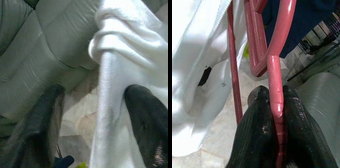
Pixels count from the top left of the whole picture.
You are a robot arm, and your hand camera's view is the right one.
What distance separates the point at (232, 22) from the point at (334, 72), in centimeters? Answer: 91.2 centimeters
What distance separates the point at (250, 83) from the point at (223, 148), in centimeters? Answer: 46.9 centimeters
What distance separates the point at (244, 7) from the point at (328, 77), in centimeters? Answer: 89.0 centimeters
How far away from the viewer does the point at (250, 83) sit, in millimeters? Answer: 1051 millimeters
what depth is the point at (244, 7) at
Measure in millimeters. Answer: 129 millimeters
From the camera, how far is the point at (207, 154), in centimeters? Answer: 73.0 centimeters
